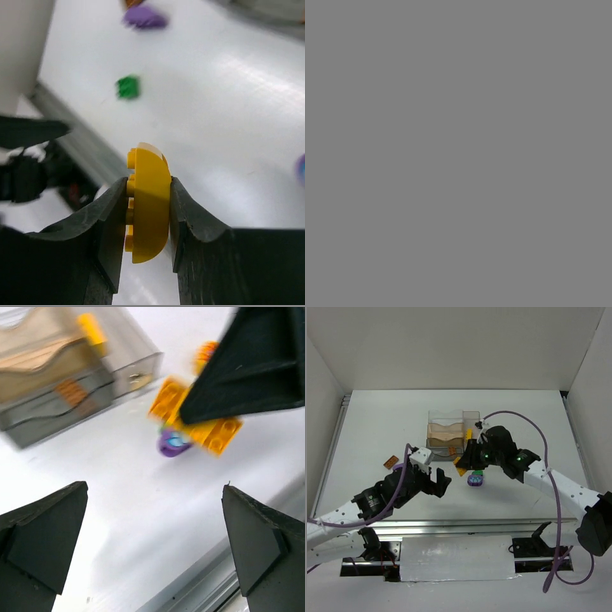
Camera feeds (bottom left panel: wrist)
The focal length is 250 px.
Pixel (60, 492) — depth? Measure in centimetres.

approx. 12.7 centimetres

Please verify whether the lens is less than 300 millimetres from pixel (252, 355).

yes

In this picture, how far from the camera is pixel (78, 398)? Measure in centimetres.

approx. 37.7 centimetres

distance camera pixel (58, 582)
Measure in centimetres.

approx. 11.4 centimetres

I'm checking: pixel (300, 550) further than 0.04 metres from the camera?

yes

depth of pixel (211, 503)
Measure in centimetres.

approx. 36.2 centimetres

